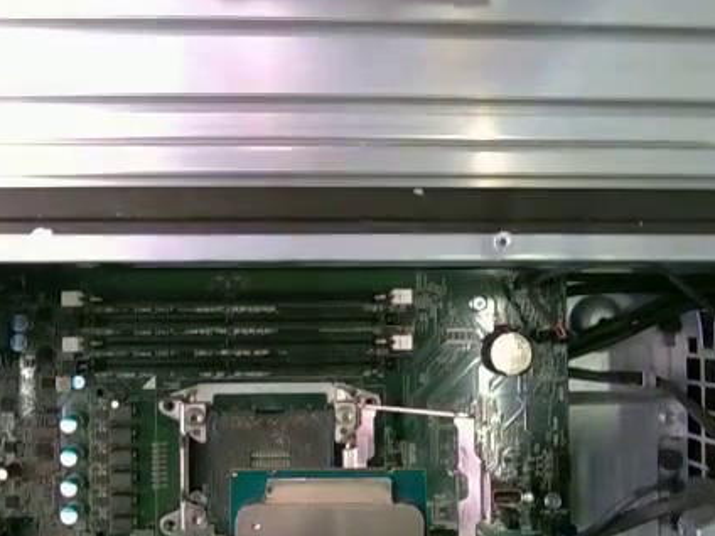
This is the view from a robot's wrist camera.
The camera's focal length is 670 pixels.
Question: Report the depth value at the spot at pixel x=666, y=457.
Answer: 35.0 cm.

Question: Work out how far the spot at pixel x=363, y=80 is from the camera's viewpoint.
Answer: 35.1 cm.

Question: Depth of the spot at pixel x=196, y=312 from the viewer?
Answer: 30.5 cm.

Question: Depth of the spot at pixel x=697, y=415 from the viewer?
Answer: 32.8 cm.

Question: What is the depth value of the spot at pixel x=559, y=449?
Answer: 32.8 cm.

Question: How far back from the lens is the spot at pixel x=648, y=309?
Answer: 34.8 cm.

